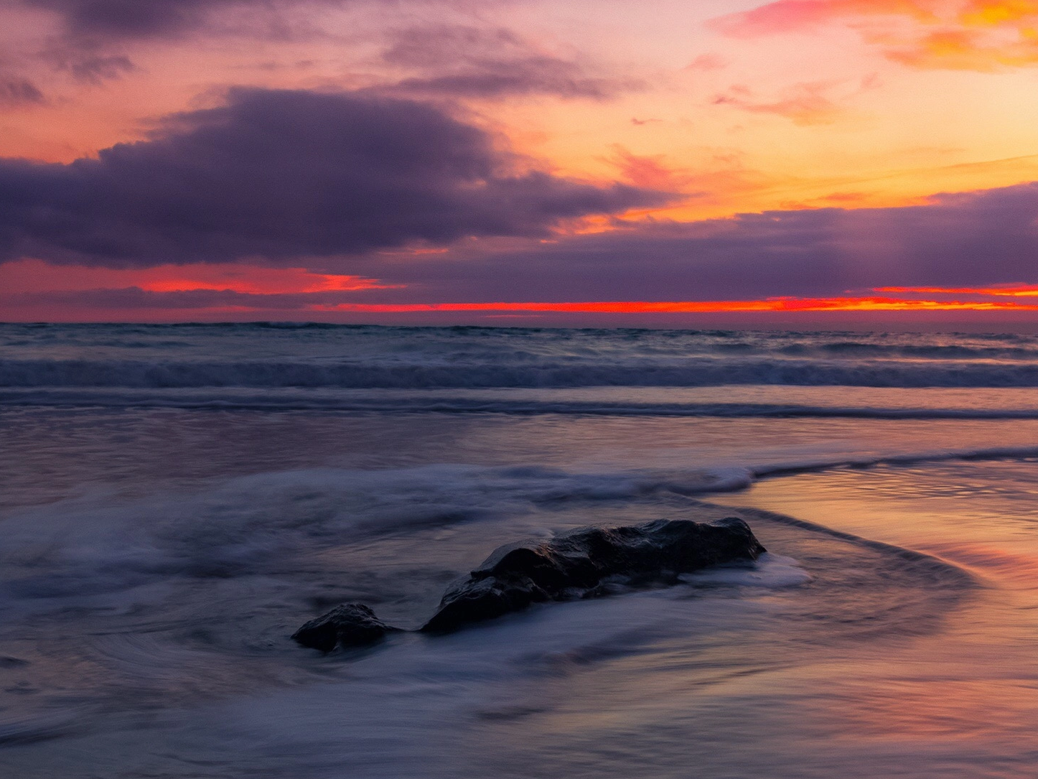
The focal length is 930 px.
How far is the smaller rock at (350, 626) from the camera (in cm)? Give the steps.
Edges: (295, 641), (388, 625)
Real span ≈ 31.6 cm
Span in the image = sqrt((388 - 295)^2 + (641 - 625)^2) = 94 px
Distance from the camera = focal length * real span / span in the image = 930 * 31.6 / 94 = 312.6 cm
